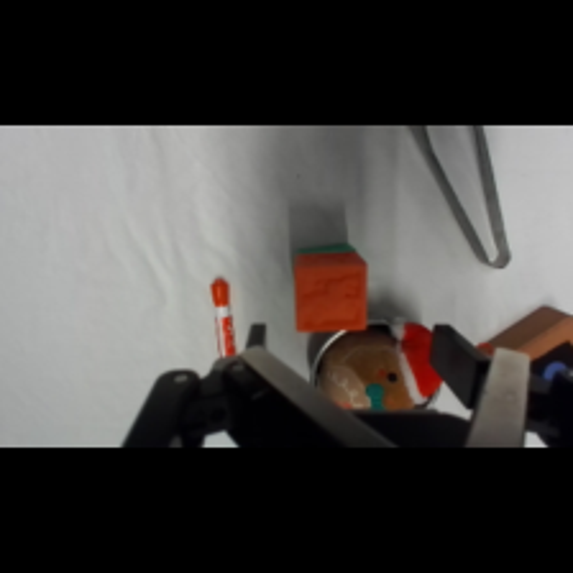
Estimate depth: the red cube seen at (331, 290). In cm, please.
Estimated at 25.3 cm.

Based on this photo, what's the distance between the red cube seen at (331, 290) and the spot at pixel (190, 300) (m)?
It comes to 0.175 m.

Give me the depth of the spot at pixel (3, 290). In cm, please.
Its depth is about 35.1 cm.

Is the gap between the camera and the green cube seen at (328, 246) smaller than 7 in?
No.

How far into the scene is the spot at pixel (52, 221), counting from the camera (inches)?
About 13.1 in.

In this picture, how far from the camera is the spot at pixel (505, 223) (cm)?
32.4 cm.

